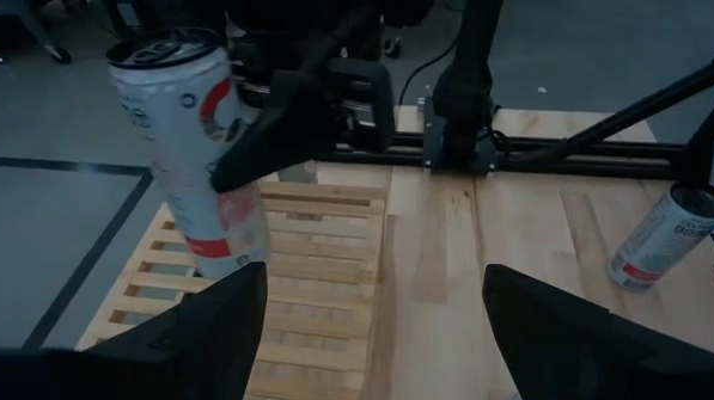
<question>what sideways move puts the gripper in line with the tall can at 170,65?</question>
<answer>9.0 cm to the left</answer>
<question>In the wrist camera, up or down from the end effector centerline, how far is the tall can at 170,65?</question>
<answer>6.2 cm up</answer>
<question>camera to the tall can at 170,65 distance pls</question>
<answer>roughly 17.1 cm</answer>
